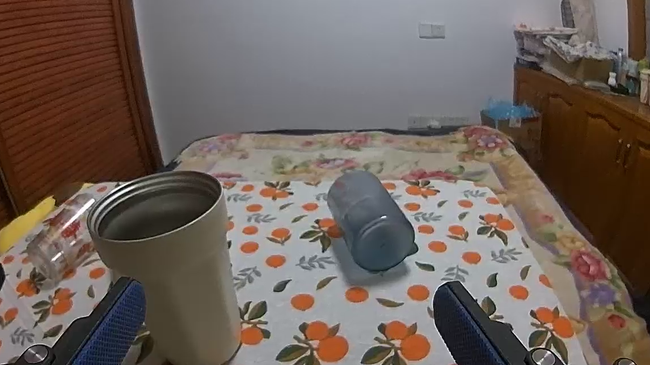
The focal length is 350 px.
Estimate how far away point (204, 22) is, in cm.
211.3
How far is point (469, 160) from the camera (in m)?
1.158
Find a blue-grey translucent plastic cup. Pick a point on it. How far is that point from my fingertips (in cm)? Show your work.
Where the fingertips would meet: at (293, 276), depth ~ 12.9 cm
Blue-grey translucent plastic cup: at (373, 222), depth ~ 30.4 cm
Ahead = object depth - fingertip depth = 30.4 - 12.9 = 17.5 cm
Right of the fingertips ~ 7.3 cm
Down from the fingertips ~ 0.1 cm
Distance = sqrt(ahead**2 + right**2 + down**2) = sqrt(17.5**2 + 7.3**2 + 0.1**2) = 19.0 cm
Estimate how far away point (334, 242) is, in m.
0.376
